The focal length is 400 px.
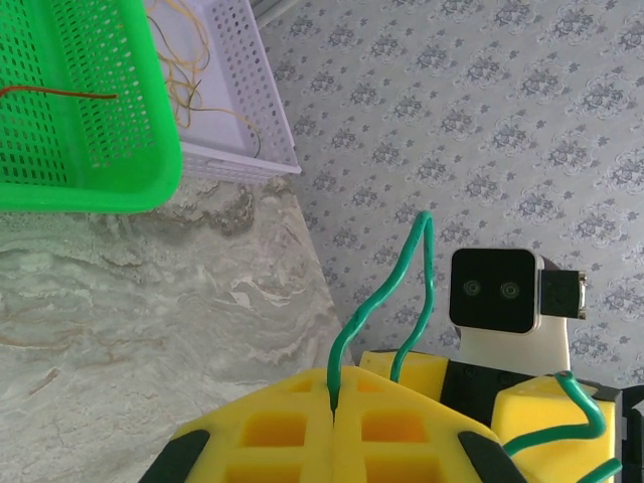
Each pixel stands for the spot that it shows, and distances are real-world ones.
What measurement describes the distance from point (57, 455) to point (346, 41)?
2.332 ft

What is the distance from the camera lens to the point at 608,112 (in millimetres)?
560

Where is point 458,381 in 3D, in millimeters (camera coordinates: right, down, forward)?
(62, 66, 185)

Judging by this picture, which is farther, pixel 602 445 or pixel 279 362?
pixel 279 362

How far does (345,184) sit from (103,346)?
0.509 m

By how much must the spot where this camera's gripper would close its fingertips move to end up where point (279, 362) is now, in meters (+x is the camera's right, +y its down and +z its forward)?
(-0.064, 0.125, 0.430)

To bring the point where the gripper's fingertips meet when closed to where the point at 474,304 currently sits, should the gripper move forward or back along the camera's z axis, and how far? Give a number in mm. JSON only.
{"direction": "forward", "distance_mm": 102}

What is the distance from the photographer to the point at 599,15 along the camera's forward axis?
0.552 metres

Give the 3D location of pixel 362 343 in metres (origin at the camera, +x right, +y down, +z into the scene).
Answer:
(0.069, 0.196, 0.763)

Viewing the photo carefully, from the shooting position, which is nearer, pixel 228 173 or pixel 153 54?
pixel 153 54

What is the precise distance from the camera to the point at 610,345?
23.24 inches

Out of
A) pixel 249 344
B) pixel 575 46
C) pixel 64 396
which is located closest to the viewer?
pixel 64 396

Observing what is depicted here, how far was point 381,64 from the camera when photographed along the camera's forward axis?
2.265 ft

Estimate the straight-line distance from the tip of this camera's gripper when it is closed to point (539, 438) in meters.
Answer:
0.058

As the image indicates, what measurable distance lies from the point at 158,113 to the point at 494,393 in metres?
0.333

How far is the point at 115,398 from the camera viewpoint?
0.327 metres

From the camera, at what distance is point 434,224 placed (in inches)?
26.90

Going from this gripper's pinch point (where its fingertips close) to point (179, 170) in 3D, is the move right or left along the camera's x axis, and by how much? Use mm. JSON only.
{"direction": "left", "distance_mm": 128}

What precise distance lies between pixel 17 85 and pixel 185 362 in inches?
11.45

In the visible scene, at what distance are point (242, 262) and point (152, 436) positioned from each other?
0.236m

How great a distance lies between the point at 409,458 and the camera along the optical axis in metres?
0.058

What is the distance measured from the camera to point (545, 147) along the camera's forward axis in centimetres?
59.8

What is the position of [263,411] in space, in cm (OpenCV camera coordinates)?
(-1.1, 3.0, 7.1)

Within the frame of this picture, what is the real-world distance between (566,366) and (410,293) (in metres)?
0.540

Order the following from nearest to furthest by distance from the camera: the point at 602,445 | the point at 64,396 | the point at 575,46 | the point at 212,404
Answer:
the point at 602,445 < the point at 64,396 < the point at 212,404 < the point at 575,46

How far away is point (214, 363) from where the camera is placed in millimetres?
429

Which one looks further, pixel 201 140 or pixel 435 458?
pixel 201 140
